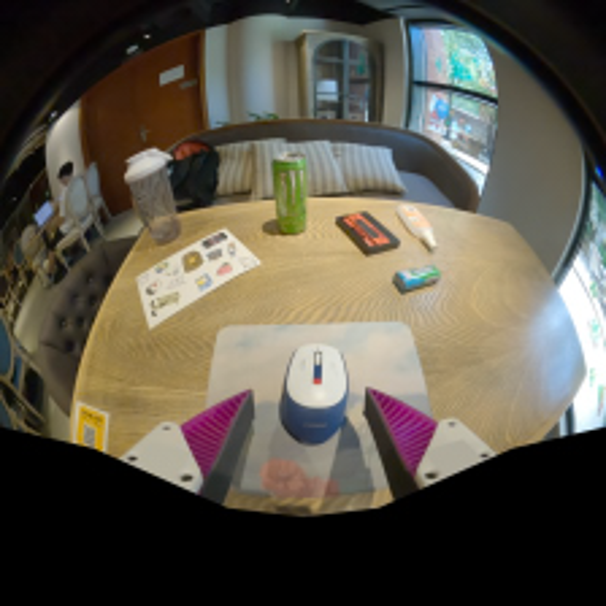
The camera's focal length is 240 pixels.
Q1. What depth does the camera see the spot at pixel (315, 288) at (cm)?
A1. The spot at pixel (315, 288) sits about 35.4 cm away.

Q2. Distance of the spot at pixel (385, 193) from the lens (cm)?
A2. About 103.0 cm from the camera.

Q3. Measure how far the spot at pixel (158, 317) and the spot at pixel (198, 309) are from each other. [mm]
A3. It's about 73 mm.

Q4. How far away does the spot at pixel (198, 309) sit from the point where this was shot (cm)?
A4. I'd say 33.1 cm.

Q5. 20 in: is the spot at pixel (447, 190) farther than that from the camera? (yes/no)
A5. Yes

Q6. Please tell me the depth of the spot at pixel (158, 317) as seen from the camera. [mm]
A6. 321 mm.

